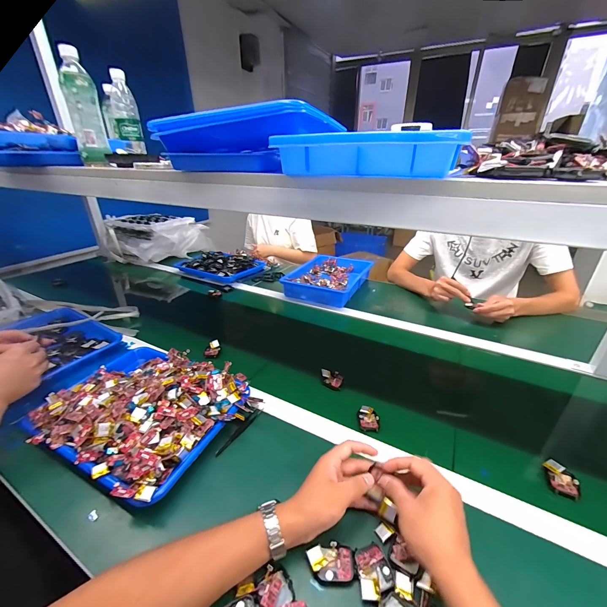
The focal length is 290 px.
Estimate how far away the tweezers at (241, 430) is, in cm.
51.9
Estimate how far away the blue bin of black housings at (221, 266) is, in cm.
118.7
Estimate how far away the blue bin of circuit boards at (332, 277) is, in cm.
111.6
